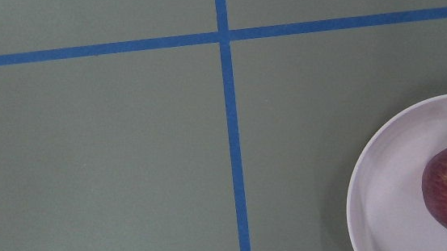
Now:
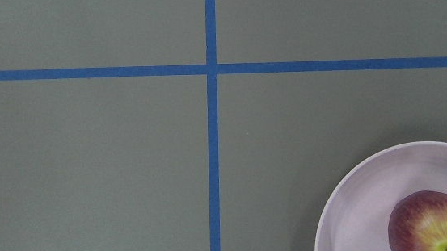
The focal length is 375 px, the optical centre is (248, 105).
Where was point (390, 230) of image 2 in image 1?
[424, 187]
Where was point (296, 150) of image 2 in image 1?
[319, 114]
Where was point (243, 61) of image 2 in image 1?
[257, 25]
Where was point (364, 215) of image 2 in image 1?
[394, 175]
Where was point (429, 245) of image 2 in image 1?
out of view
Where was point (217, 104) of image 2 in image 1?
[232, 72]
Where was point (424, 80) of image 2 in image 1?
out of view
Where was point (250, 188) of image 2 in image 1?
[273, 157]
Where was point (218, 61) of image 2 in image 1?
[230, 27]
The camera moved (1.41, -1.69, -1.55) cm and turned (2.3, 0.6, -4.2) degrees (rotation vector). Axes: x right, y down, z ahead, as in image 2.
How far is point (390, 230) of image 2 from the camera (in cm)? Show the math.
In image 1: (424, 187)
Lens distortion: small
Corrected for the turn = (424, 187) rotated by (-2.3, -0.6, 4.2) degrees = (414, 215)
Parallax in x = 414 - 390 = 24 px
Pixels from centre = 414 - 248 = 166 px
Depth = (focal length · move right - pixels from centre · move ahead) / parallax = (375 · 1.41 - 166 · (-1.55)) / 24 = (528.75 - (-257.3)) / 24 = 786.05 / 24 = 32.8 cm
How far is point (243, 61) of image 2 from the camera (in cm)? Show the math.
In image 1: (257, 25)
Lens distortion: small
Corrected for the turn = (257, 25) rotated by (-2.3, -0.6, 4.2) degrees = (258, 41)
Parallax in y = 41 - 61 = -20 px
Pixels from centre = 41 - 105 = -64 px
Depth = (focal length · move down - pixels from centre · move ahead) / parallax = (375 · (-1.69) - (-64) · (-1.55)) / (-20) = (-633.75 - 99.2) / (-20) = -732.95 / (-20) = 36.6 cm
